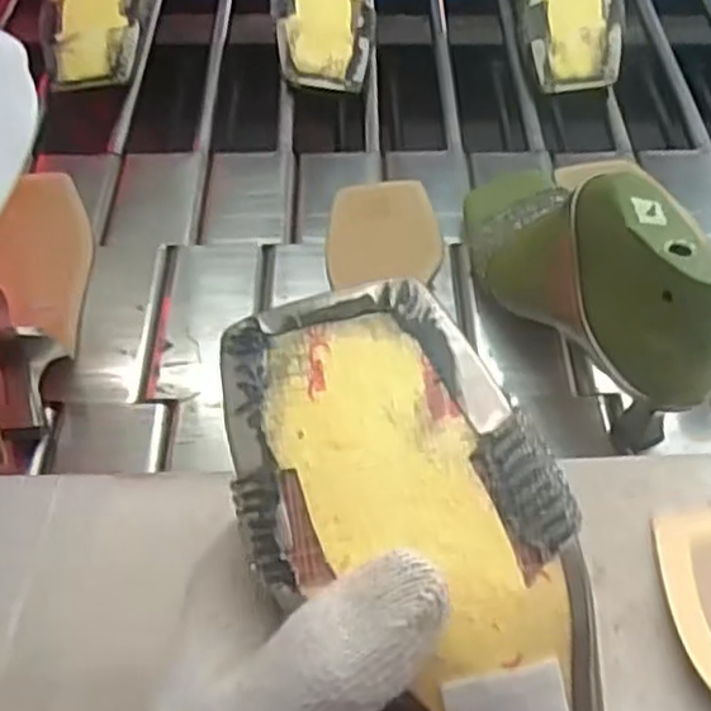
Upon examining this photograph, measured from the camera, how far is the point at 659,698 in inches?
13.31

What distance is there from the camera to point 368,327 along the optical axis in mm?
238

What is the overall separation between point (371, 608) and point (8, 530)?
24.7 cm

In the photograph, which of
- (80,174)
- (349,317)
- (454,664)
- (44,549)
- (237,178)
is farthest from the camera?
(237,178)

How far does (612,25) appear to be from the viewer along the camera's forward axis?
2.217 ft

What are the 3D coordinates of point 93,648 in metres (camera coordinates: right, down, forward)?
(-0.109, 0.121, 0.356)

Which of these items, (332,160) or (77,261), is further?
(332,160)

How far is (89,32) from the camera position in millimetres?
656

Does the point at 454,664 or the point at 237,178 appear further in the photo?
the point at 237,178

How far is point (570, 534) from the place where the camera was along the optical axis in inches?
8.35

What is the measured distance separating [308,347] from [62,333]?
32.3 centimetres

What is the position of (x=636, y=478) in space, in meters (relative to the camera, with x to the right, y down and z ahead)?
(0.134, 0.058, 0.400)

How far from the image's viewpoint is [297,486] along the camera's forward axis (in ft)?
0.736

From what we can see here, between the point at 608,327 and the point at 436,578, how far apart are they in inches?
10.36

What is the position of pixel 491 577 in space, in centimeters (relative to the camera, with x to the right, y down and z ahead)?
(3.4, 5.5, 21.1)

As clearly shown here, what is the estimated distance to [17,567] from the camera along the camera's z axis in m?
0.371

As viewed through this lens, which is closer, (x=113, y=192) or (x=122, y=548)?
(x=122, y=548)

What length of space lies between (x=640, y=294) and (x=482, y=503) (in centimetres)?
22.3

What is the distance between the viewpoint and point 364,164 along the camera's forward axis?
0.622 meters

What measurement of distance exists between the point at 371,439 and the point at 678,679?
204mm

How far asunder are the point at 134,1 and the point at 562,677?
2.049 feet

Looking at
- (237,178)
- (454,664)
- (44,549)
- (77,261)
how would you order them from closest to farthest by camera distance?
1. (454,664)
2. (44,549)
3. (77,261)
4. (237,178)

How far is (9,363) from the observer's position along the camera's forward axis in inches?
17.86
